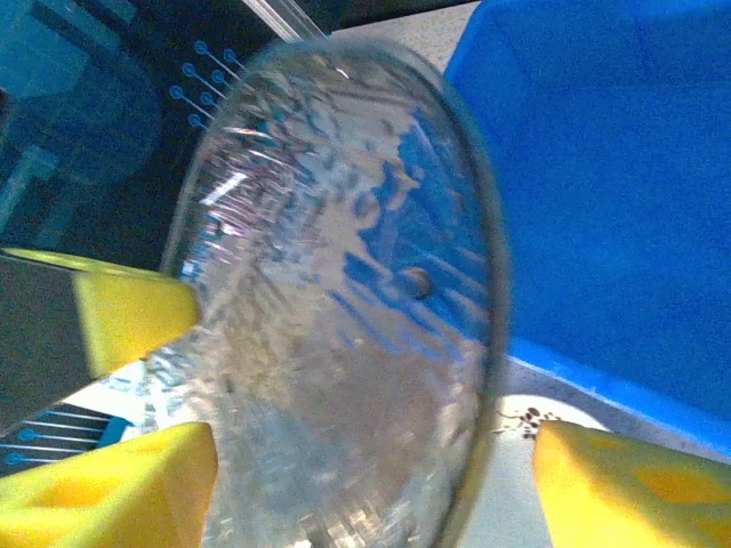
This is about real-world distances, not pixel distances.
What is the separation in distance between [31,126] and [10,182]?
71 mm

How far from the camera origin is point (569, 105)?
35.8 centimetres

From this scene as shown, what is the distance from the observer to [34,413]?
0.456ft

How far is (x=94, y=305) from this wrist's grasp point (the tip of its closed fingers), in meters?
0.103

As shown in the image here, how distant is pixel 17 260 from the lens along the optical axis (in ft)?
0.445

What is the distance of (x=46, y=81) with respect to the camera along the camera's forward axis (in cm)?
52.7

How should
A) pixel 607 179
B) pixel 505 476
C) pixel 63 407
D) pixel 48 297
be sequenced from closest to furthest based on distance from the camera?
pixel 48 297 < pixel 505 476 < pixel 607 179 < pixel 63 407

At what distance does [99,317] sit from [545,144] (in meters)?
0.338

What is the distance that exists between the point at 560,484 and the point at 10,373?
6.13 inches

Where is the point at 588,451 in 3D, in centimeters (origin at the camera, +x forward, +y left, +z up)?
(7.4, -3.7, -2.9)

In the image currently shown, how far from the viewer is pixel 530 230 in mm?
341

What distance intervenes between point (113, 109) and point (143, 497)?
0.644 metres

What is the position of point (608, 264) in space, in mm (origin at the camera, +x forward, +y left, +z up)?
(297, -161, 10)

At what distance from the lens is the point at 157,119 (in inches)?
24.22

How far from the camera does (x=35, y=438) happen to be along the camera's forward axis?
0.623 meters

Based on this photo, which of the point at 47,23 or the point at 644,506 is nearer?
the point at 644,506

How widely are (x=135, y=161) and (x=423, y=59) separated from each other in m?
0.407

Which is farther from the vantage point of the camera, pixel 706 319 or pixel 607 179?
pixel 607 179

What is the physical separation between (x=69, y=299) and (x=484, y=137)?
0.314 metres

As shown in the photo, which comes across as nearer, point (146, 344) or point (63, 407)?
point (146, 344)

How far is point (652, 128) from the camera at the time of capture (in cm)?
30.9

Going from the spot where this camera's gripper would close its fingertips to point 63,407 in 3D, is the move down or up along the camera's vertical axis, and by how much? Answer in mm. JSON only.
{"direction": "down", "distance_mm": 150}

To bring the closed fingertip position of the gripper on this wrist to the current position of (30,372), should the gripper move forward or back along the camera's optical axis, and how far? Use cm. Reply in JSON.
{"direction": "forward", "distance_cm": 4.4}

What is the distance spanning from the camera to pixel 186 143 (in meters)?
0.650

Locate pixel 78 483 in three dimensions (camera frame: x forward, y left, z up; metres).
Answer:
(0.071, 0.046, -0.033)

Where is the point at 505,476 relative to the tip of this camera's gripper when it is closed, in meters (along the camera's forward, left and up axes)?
(0.199, -0.089, -0.096)

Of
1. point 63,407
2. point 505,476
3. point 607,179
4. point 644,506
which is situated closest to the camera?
point 644,506
